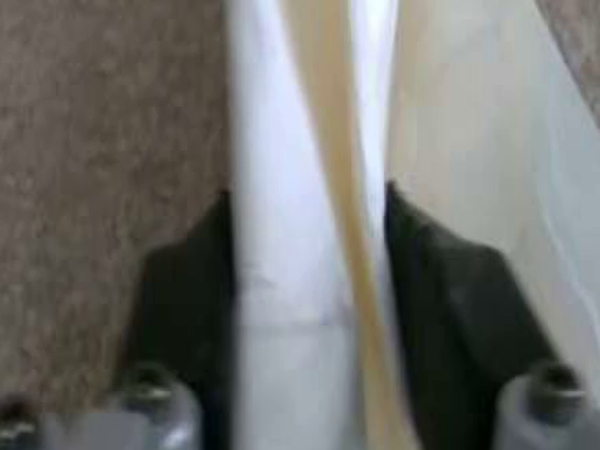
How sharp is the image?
The image is quite blurry, with soft edges and little fine detail.
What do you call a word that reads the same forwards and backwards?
A word that reads the same in both directions is called a palindrome.
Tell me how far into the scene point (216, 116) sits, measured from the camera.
14.8 cm
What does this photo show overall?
Two dark gripper fingers reach in from the bottom, on either side of a long white item with a tan strip running along it. A pale, cream-coloured item lies to the right. The surface behind them is brown and speckled, like carpet.
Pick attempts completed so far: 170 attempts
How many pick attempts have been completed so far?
170 attempts
